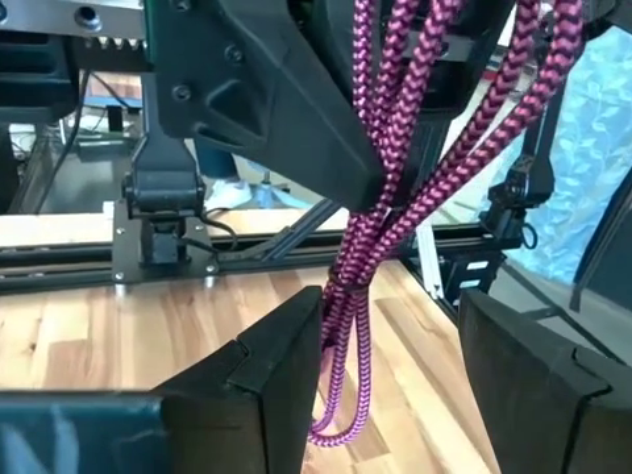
* **less depth (the point at <37, 187> vs the point at <58, 19>):** the point at <58, 19>
* **which farther the point at <543, 308> or the point at <4, 194>:** the point at <543, 308>
* **the point at <543, 308> → the point at <37, 187> length:** 2.68m
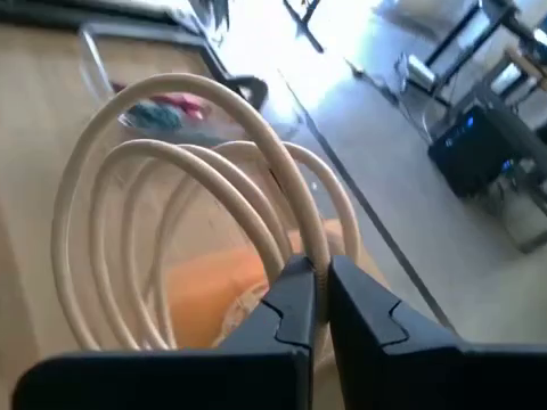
* **less depth (the point at <480, 85> vs the point at <474, 294>):** the point at <474, 294>
* **which farther the point at <171, 311> or the point at <476, 164>:** the point at <476, 164>
* **the point at <225, 80> → the point at <171, 311> length:** 0.39m
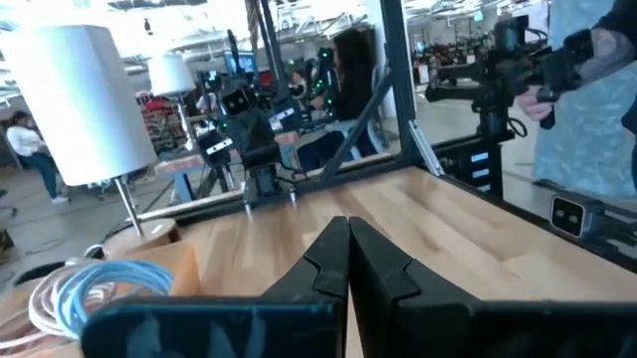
* **less depth (the point at <334, 82> vs the point at <195, 228>):** the point at <195, 228>
* **which farther the point at <299, 284> or the point at <486, 245>:** the point at <486, 245>
* **the point at <450, 34> → the point at <334, 82> length:** 2.45m
